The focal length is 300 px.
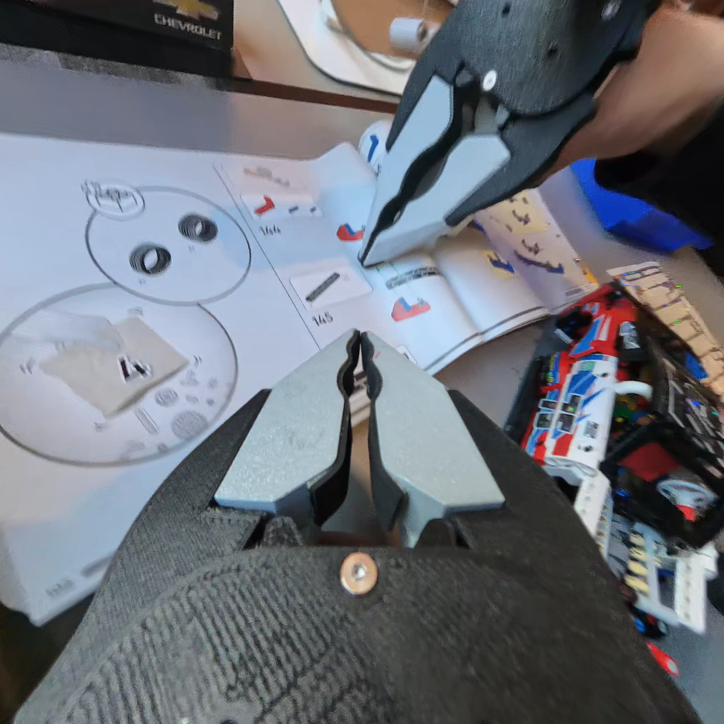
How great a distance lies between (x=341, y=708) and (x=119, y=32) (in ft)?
1.255

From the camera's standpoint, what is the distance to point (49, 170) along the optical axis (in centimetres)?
15.7

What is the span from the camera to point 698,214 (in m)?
0.194

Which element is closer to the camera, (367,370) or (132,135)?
(367,370)

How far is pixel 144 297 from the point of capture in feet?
0.482

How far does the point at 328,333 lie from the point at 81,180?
0.154 meters

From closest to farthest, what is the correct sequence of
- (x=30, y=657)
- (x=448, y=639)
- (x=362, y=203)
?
(x=448, y=639) < (x=30, y=657) < (x=362, y=203)

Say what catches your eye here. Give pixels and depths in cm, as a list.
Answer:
- blue bin [634, 211]: 38.9 cm

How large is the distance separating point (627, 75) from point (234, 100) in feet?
0.839

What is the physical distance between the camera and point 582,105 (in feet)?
0.415

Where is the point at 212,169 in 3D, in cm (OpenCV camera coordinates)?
(-10.0, -13.0, 20.4)

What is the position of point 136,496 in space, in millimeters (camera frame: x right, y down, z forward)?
(-93, 55, 125)

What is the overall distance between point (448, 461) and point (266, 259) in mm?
149

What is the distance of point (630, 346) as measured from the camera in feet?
0.700

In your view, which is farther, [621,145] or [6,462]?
[621,145]

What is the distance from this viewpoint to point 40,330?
129 millimetres

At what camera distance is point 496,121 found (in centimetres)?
15.6

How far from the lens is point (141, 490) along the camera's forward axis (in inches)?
4.97
